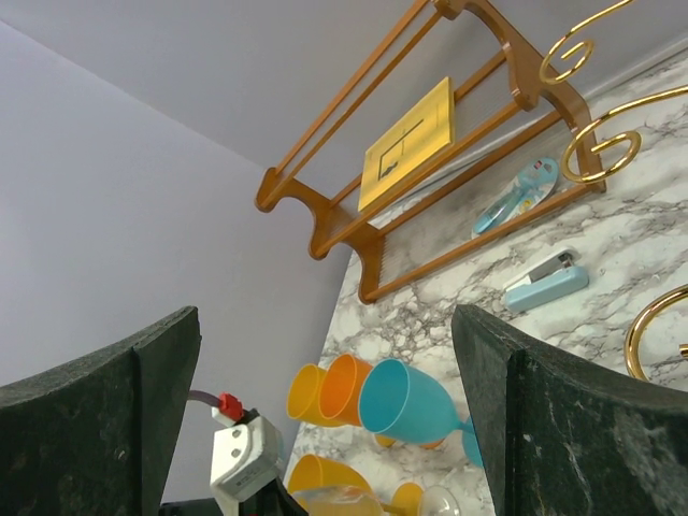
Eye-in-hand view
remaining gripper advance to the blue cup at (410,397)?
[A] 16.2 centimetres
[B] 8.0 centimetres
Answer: [B]
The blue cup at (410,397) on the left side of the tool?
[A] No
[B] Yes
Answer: [A]
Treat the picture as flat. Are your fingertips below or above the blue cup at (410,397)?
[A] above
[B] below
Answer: [A]
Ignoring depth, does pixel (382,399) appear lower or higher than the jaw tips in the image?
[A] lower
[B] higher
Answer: [A]
